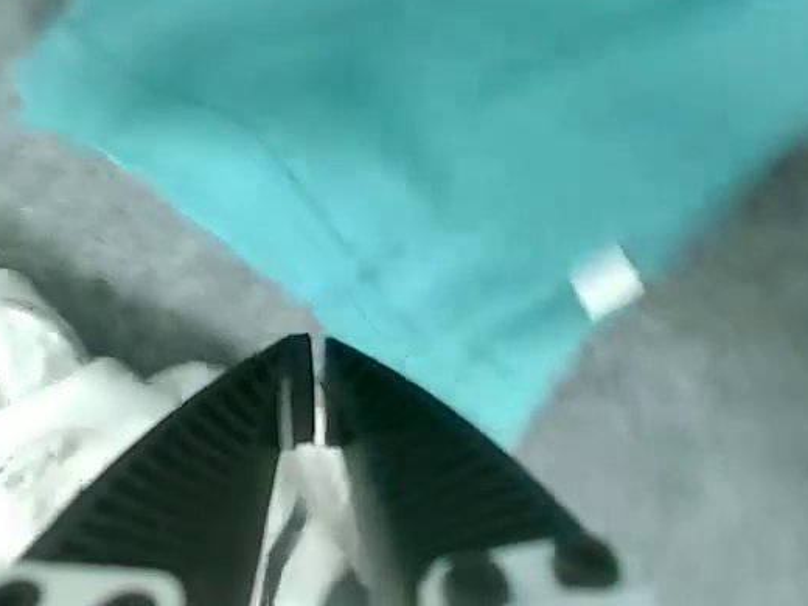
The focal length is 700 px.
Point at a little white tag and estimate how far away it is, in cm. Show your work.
Pixel: (605, 282)
Opposite edges: (578, 298), (633, 266)
Apparent size = sqrt((633 - 578)**2 + (298 - 266)**2) = 64 px
Physical size ~ 1.6 cm
Distance from the camera = focal length * physical size / apparent size = 700 * 1.6 / 64 = 17.5 cm
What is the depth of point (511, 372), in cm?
19.2
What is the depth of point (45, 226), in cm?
19.1
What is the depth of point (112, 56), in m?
0.17
